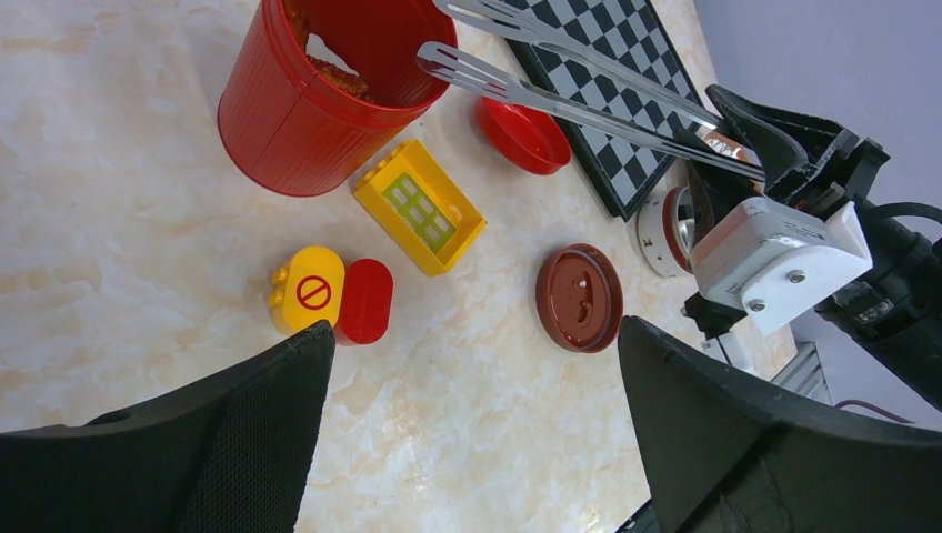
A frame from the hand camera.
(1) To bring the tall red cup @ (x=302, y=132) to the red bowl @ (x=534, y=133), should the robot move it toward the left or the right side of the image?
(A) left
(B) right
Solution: B
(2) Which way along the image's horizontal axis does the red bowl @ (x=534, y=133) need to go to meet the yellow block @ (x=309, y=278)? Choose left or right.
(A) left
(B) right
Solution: A
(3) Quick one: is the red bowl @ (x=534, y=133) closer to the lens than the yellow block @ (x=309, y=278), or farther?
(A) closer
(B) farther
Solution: B
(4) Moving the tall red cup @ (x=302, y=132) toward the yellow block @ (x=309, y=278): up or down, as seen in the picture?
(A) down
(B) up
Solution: A
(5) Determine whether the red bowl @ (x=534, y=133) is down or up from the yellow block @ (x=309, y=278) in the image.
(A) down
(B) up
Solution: B
